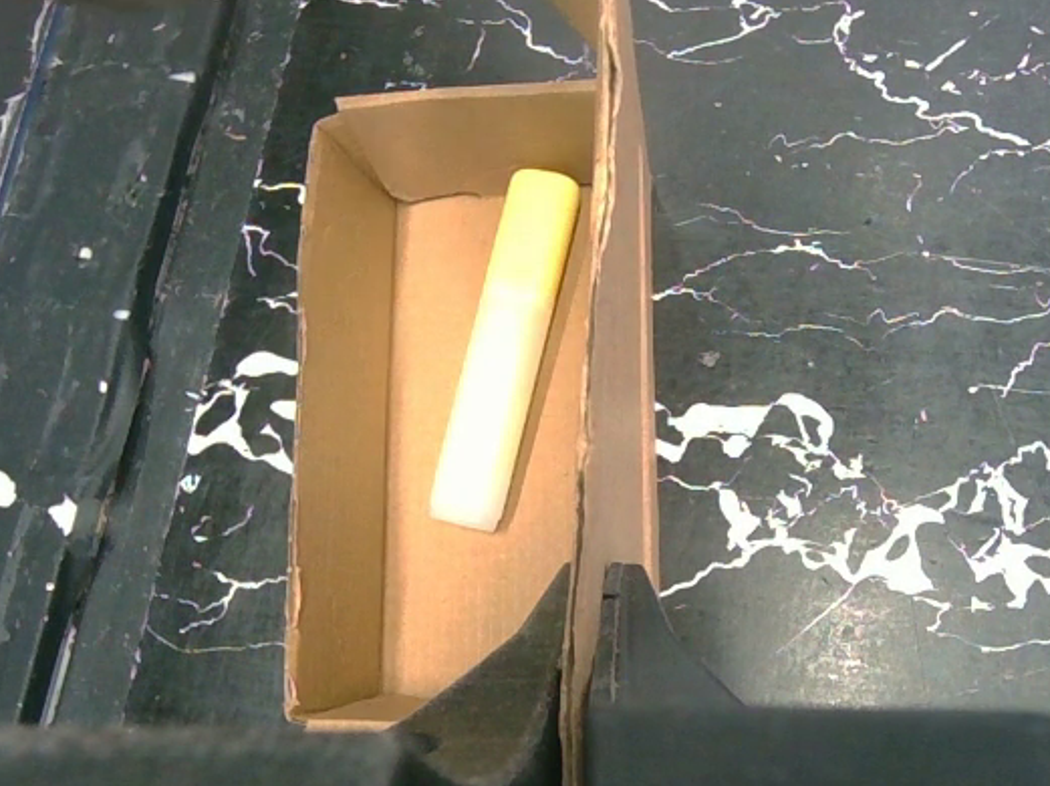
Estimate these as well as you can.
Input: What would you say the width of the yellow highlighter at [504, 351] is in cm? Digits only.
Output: 2.3
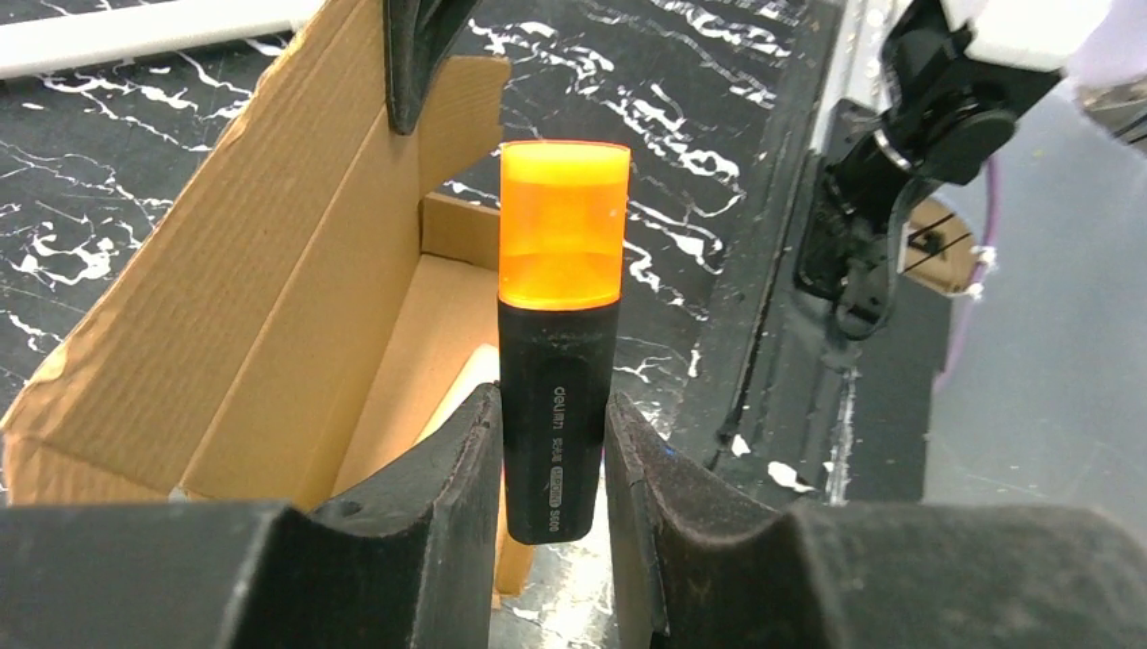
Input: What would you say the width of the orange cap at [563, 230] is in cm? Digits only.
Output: 2.6
